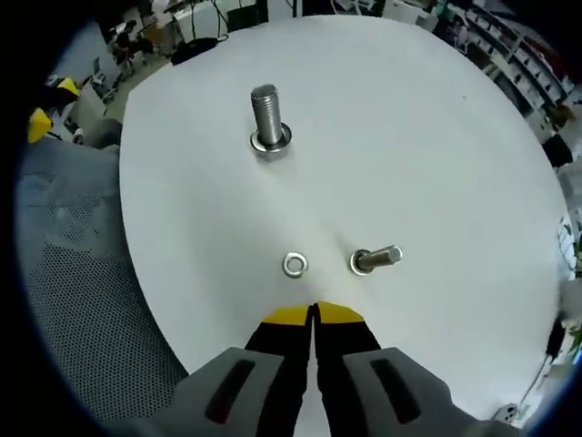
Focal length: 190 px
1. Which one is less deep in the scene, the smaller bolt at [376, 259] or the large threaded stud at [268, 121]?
the smaller bolt
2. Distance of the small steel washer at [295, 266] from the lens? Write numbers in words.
six inches
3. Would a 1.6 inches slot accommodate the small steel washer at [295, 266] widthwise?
yep
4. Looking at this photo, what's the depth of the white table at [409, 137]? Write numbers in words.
seven inches
